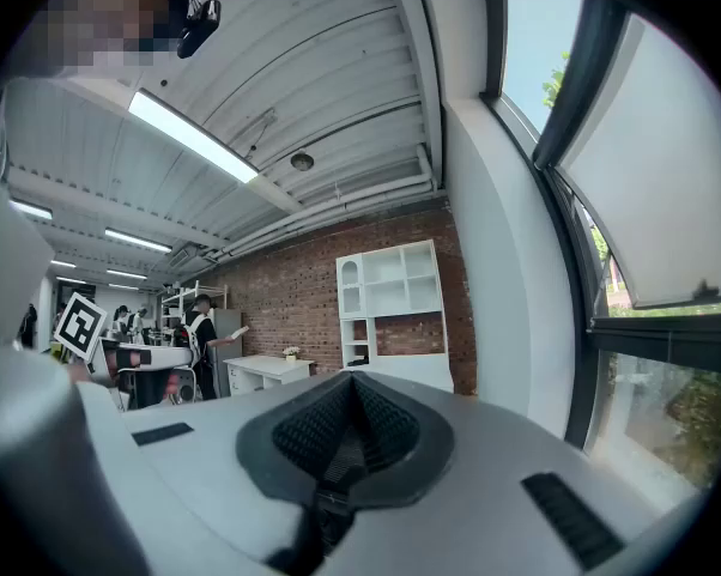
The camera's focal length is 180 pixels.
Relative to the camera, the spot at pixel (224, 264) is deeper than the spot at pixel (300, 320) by 0.87 m.
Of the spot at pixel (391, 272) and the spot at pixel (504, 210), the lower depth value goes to the spot at pixel (504, 210).
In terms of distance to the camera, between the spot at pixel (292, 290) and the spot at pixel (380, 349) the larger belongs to the spot at pixel (292, 290).
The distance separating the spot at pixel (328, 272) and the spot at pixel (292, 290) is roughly 0.62 m.
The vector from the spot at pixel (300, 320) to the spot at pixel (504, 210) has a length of 2.36 m.
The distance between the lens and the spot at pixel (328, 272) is 2.27 m.
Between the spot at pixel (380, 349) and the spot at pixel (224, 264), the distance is 3.50 m.
